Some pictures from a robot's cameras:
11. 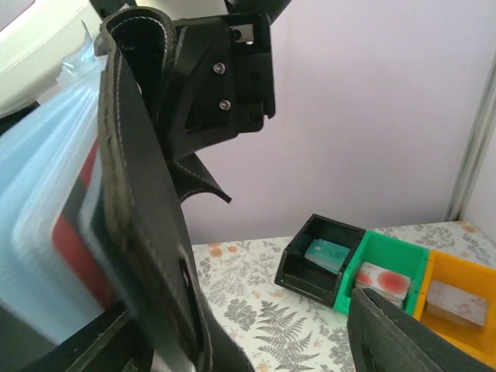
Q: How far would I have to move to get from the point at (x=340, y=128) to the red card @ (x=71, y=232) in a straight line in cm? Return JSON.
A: {"answer_cm": 70.3}
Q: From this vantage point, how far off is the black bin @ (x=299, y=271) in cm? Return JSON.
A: {"answer_cm": 69.2}
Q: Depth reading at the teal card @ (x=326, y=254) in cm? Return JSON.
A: {"answer_cm": 71.2}
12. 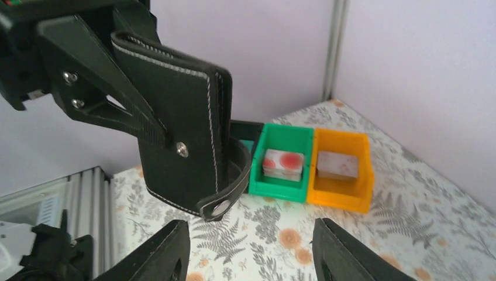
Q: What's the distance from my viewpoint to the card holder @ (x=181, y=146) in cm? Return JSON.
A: {"answer_cm": 13.5}
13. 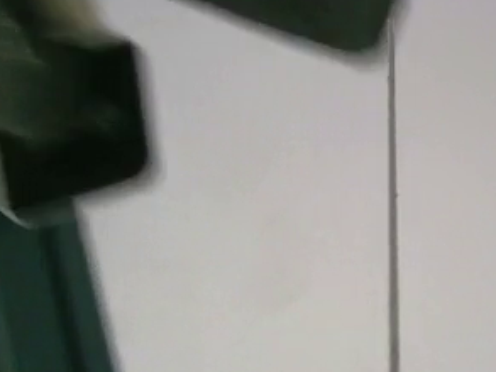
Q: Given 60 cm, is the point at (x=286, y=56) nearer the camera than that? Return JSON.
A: {"answer": false}
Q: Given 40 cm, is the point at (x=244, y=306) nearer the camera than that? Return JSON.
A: {"answer": false}
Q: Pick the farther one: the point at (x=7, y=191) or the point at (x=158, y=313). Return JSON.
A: {"answer": "point at (x=158, y=313)"}
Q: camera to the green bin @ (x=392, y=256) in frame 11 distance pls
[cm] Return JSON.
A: {"answer_cm": 65.9}
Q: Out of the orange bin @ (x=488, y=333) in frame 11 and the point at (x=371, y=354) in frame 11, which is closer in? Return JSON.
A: {"answer": "point at (x=371, y=354) in frame 11"}
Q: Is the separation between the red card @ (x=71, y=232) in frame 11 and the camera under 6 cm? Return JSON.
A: {"answer": false}
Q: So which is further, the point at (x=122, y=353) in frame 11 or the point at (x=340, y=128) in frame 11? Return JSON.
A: {"answer": "point at (x=340, y=128) in frame 11"}
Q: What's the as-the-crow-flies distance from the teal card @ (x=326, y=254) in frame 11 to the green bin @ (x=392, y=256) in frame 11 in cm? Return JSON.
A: {"answer_cm": 13.1}
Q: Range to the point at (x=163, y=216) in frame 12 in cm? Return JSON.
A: {"answer_cm": 54.6}
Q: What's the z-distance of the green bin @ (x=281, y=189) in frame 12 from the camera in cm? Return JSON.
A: {"answer_cm": 52.5}
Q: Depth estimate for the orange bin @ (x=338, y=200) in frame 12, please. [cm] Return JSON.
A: {"answer_cm": 49.7}
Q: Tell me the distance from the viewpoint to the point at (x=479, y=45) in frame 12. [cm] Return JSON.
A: {"answer_cm": 42.5}
